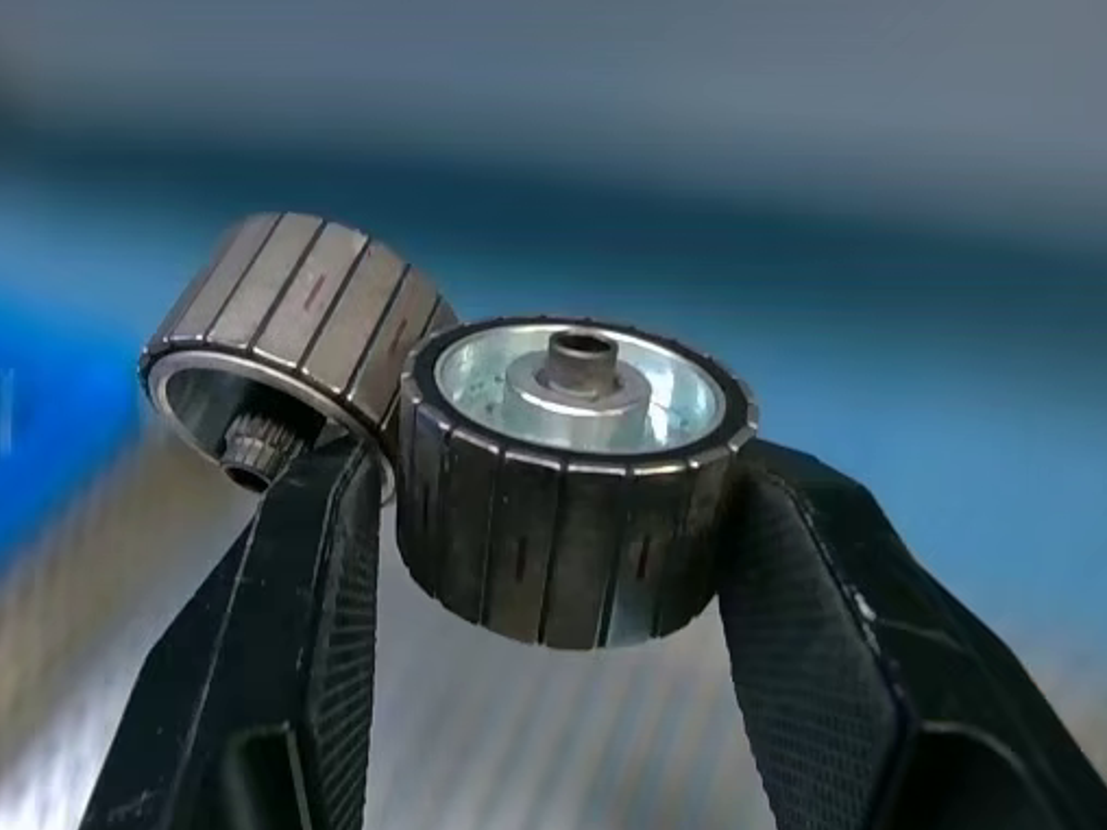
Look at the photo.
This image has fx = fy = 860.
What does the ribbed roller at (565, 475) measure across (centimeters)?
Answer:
About 3 cm, judging by the image.
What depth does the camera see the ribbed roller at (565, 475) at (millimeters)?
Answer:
77 mm.
